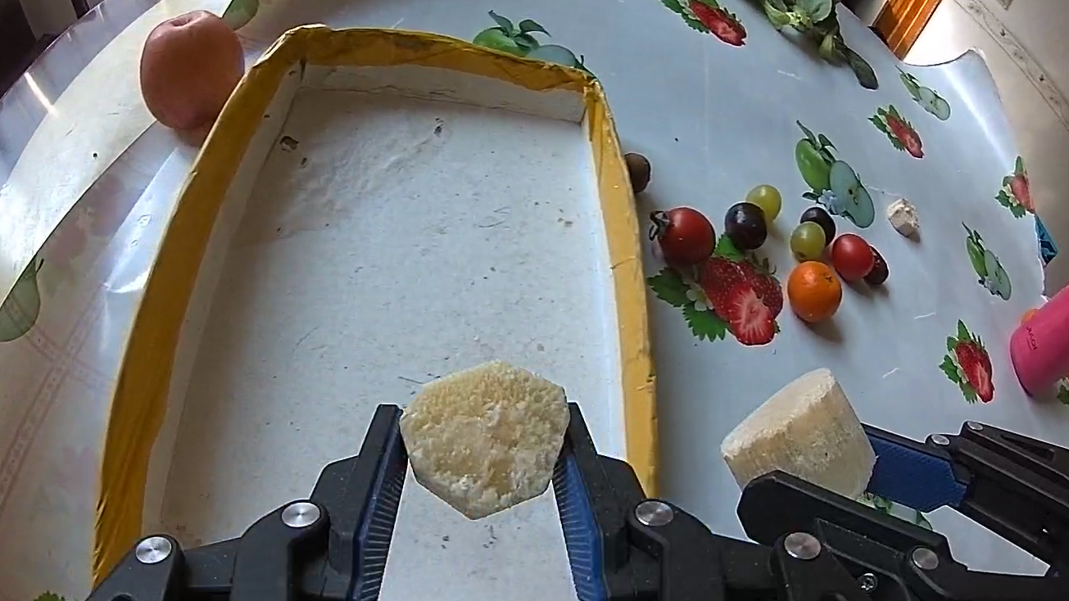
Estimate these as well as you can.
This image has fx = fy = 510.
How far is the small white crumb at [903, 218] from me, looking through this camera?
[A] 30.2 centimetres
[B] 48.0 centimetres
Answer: [A] 30.2 centimetres
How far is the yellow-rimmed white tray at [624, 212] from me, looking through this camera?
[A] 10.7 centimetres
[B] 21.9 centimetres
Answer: [B] 21.9 centimetres
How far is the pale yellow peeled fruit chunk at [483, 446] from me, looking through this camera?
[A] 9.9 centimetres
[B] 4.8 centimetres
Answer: [A] 9.9 centimetres
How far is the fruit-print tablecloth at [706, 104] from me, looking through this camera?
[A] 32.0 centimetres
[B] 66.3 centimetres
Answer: [A] 32.0 centimetres
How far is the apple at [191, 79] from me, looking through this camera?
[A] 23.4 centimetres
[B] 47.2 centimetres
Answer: [A] 23.4 centimetres
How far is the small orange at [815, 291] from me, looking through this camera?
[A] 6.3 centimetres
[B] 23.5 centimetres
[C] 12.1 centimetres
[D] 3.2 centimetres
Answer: [B] 23.5 centimetres
